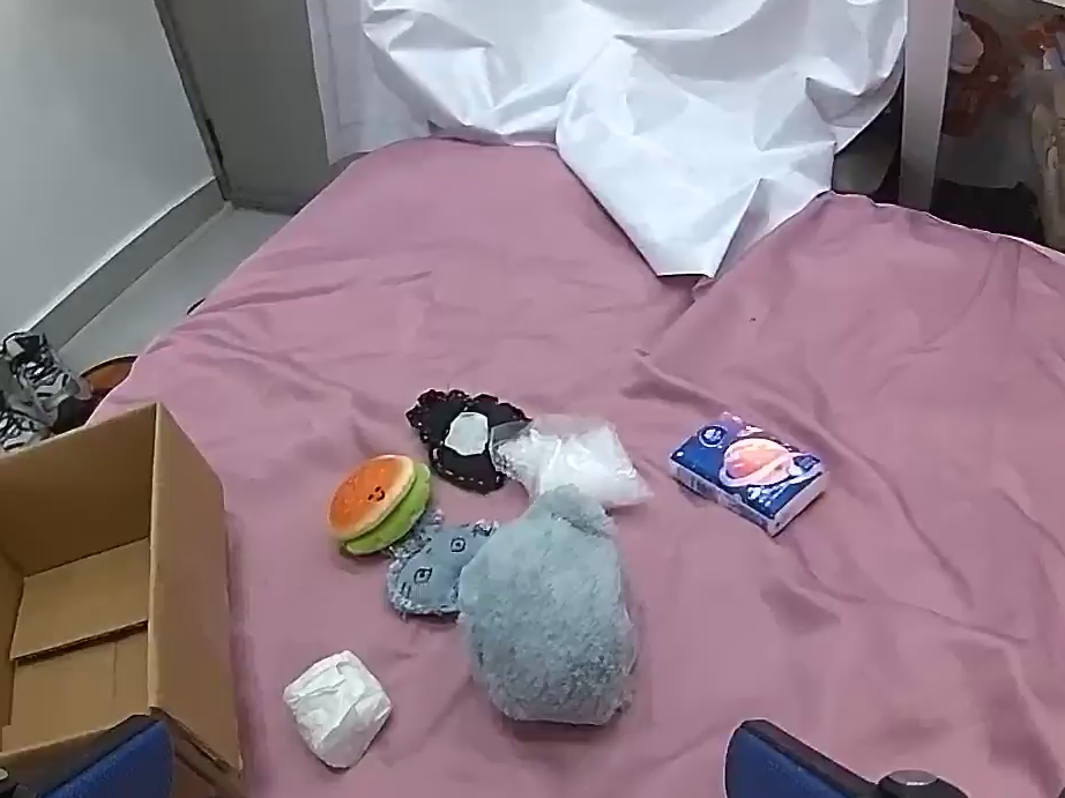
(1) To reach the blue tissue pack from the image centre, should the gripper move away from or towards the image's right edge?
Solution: towards
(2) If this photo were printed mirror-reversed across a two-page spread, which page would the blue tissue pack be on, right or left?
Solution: left
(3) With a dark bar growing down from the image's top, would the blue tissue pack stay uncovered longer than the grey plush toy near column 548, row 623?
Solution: no
